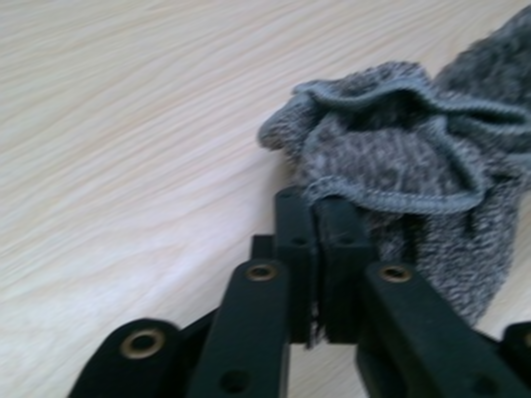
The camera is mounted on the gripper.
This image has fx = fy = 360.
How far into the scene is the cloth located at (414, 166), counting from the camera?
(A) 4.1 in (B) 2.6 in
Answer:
(A) 4.1 in
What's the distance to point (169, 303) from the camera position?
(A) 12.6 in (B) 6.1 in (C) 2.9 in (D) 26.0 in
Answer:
(B) 6.1 in
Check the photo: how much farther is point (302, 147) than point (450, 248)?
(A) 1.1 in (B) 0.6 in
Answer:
(A) 1.1 in
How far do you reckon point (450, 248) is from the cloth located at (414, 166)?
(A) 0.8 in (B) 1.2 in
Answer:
(B) 1.2 in
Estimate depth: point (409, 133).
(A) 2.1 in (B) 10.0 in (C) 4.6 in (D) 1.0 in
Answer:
(C) 4.6 in
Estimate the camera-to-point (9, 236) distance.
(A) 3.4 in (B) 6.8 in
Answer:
(B) 6.8 in
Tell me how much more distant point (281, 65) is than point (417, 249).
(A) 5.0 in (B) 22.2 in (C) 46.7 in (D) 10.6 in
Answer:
(A) 5.0 in
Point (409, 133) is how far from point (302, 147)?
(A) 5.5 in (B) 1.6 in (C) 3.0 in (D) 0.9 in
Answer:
(B) 1.6 in
